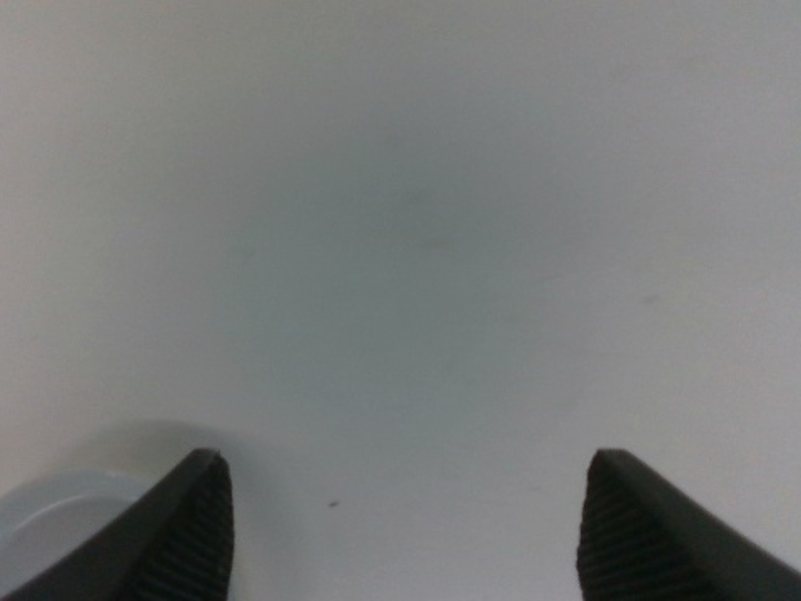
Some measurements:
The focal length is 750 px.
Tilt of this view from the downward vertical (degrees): 24
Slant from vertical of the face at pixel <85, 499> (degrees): 85
